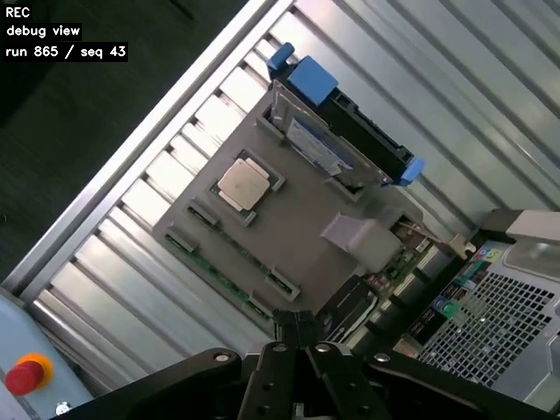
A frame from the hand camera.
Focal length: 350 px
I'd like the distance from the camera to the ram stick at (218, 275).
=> Around 35.0 centimetres.
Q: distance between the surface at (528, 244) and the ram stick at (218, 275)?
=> Around 29.5 centimetres.
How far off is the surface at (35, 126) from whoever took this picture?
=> Around 118.5 centimetres.
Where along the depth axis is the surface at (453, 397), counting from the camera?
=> Around 8.1 centimetres.
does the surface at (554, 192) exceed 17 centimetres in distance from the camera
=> Yes.
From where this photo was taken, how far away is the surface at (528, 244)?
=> Around 31.4 centimetres.
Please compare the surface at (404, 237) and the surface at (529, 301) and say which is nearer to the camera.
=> The surface at (529, 301).
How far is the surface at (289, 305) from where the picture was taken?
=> Around 37.0 centimetres.
